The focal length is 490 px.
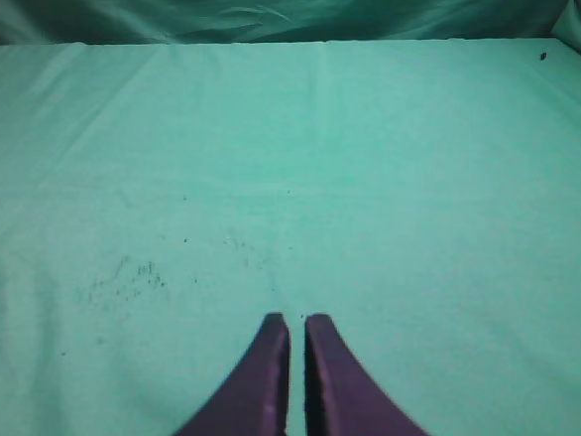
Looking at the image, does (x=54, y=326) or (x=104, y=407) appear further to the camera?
(x=54, y=326)

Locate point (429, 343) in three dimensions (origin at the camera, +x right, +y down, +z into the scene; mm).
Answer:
(78, 70, 274)

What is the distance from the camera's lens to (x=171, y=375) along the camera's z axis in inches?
10.54

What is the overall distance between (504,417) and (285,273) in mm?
148

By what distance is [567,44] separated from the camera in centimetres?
60.0

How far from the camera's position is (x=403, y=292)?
303 mm

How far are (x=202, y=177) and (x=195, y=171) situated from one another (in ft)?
0.04

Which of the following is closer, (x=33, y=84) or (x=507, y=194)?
(x=507, y=194)

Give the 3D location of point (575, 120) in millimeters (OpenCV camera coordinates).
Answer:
(267, -91, 454)

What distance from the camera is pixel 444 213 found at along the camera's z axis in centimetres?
36.0

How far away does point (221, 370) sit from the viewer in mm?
268

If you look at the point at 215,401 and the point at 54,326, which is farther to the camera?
the point at 54,326

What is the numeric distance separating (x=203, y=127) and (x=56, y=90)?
221mm

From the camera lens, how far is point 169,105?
52.8 centimetres

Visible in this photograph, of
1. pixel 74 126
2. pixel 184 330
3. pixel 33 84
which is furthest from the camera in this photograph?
pixel 33 84

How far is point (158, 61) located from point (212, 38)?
0.373 feet

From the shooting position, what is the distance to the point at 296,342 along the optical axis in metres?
0.28

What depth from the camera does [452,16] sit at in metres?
0.65

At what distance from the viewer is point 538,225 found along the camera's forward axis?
344 mm

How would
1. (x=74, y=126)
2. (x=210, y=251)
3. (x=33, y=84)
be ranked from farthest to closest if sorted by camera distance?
(x=33, y=84) > (x=74, y=126) > (x=210, y=251)

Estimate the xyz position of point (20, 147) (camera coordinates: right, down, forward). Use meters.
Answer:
(-0.261, -0.068, 0.477)

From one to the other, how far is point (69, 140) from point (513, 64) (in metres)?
0.49

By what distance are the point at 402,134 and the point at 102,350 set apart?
0.31 meters
